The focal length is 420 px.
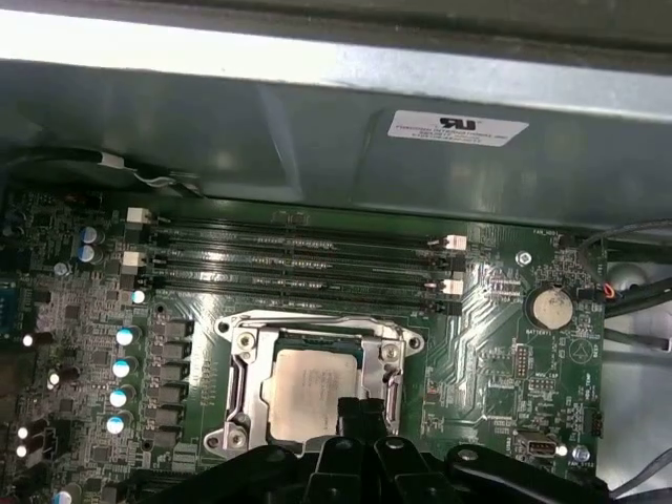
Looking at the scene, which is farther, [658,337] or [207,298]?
[658,337]

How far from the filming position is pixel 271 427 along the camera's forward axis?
195 mm

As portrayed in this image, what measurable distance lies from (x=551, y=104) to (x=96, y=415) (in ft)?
0.740

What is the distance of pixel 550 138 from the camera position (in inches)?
3.93

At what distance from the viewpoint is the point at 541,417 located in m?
0.206

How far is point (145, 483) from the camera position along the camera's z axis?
0.638 feet

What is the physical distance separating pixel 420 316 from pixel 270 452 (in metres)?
0.117

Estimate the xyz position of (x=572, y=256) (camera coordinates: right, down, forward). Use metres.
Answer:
(0.121, 0.000, 0.210)

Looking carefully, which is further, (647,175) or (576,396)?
(576,396)

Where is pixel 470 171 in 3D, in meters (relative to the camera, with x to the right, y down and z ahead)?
(0.044, -0.027, 0.133)

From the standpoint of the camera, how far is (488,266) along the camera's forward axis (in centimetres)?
20.9

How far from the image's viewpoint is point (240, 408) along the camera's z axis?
198mm

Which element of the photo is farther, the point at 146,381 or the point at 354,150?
the point at 146,381

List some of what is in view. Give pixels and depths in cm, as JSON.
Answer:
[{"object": "cpu cover", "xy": [245, 369], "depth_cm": 19.8}, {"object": "coin battery", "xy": [549, 308], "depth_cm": 20.2}]

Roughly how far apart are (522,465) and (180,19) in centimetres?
11.9

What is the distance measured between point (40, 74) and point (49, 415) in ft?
0.560

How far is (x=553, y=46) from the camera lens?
0.060m

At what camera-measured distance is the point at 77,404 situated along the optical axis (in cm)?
20.0
